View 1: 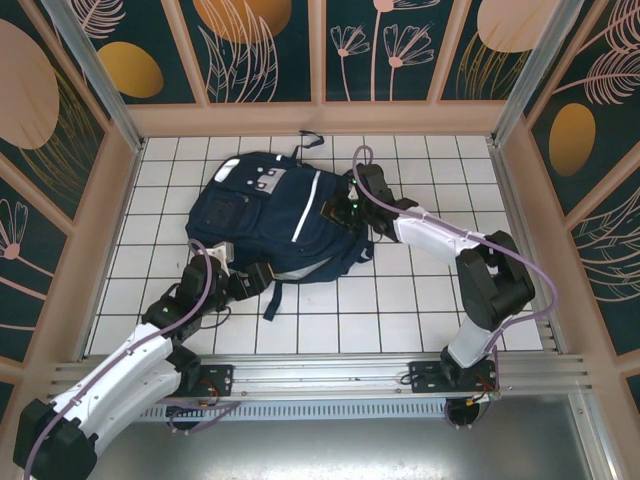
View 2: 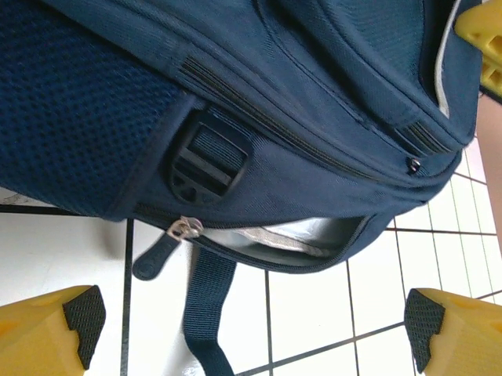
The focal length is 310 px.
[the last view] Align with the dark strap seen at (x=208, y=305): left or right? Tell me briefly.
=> The dark strap seen at (x=208, y=305)? left.
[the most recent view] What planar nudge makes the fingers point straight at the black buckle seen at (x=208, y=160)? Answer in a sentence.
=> Move 15 mm left and 37 mm up.
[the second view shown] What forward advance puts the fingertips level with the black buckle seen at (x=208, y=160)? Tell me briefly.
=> The black buckle seen at (x=208, y=160): 24 mm.
